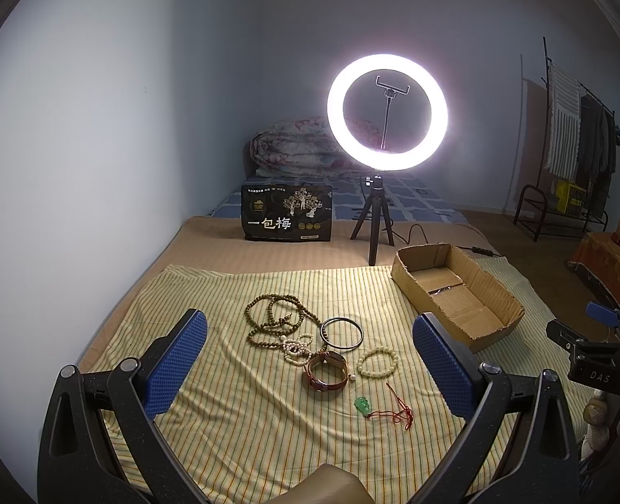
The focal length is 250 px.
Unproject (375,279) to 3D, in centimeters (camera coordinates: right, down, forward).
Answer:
(14.0, 6.0, 52.4)

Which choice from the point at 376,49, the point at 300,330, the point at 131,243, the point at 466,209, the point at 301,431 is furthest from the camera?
the point at 466,209

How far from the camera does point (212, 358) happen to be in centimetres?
34.3

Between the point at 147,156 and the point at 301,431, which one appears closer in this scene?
the point at 301,431

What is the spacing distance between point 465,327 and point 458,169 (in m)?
1.844

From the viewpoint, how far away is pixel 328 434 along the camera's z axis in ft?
0.816

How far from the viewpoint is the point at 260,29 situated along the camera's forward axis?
1.141 meters

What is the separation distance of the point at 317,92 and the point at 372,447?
1.836 metres

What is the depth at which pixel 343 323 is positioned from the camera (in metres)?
0.417

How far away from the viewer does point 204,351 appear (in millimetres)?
352

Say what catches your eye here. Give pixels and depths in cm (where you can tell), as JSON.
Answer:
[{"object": "pale bead bracelet", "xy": [376, 362]}, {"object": "red cord", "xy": [396, 416]}, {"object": "thin dark bangle", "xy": [342, 335]}, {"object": "brown leather watch", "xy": [326, 370], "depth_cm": 33.7}, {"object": "green pendant", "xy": [361, 405], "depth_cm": 28.4}, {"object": "black snack bag", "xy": [287, 213], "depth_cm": 64.2}]

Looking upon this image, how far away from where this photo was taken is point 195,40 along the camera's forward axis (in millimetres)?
542

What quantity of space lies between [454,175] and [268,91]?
63.41 inches

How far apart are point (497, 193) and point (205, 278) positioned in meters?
2.399

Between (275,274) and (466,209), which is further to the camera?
(466,209)

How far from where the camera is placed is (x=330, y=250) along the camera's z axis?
2.097 ft

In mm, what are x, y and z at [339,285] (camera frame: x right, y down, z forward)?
(60, 68, 508)

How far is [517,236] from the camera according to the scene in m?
1.459
